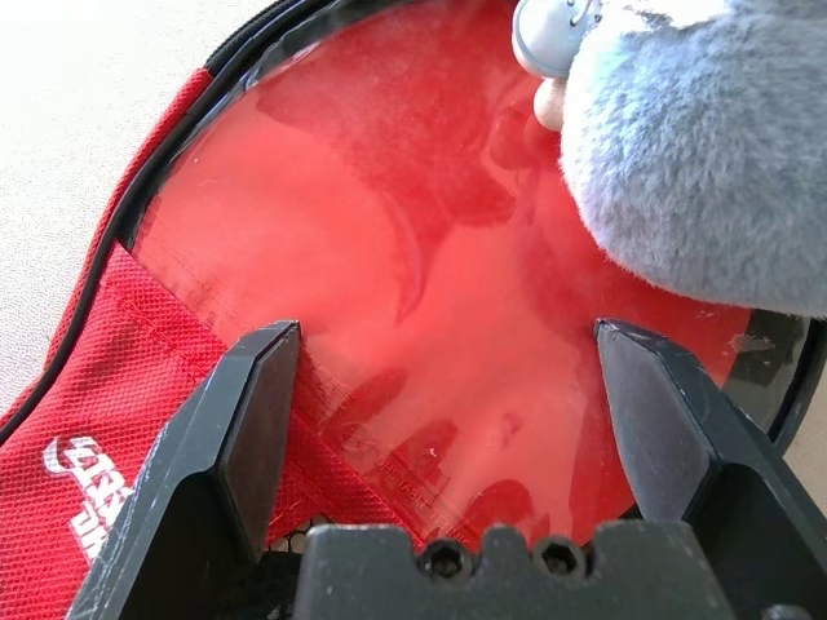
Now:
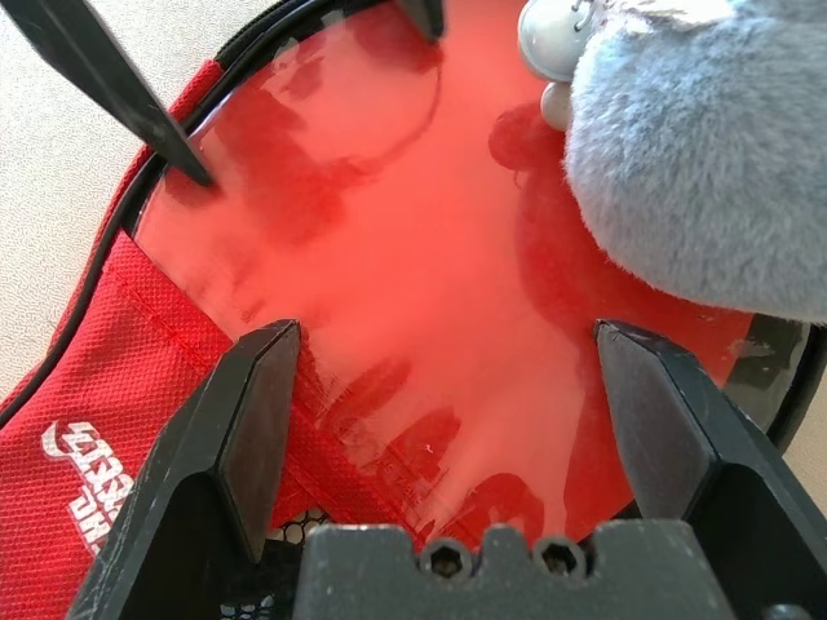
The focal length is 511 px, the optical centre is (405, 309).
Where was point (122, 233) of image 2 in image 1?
[118, 246]
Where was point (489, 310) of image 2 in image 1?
[485, 316]
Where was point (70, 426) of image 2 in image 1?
[72, 442]
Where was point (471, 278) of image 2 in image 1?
[466, 284]
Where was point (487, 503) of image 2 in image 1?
[492, 509]
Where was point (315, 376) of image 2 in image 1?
[317, 384]
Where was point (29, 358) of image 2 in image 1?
[30, 377]
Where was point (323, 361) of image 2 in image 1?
[324, 368]
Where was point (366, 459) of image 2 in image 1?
[370, 465]
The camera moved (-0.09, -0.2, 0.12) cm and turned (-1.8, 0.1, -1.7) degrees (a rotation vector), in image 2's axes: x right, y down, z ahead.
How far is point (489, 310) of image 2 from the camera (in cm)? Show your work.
In image 1: (485, 316)
Lens distortion: small
Corrected for the turn = (485, 316) rotated by (1.8, -0.1, 1.7) degrees = (484, 302)
Shift in y = 302 − 310 = -8 px, too small to triangulate
Depth ≈ 12.6 cm
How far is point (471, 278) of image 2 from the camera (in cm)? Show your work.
In image 1: (466, 284)
Lens distortion: small
Corrected for the turn = (466, 284) rotated by (1.8, -0.1, 1.7) degrees = (466, 270)
Shift in y = 270 − 278 = -8 px, too small to triangulate
Depth ≈ 12.8 cm
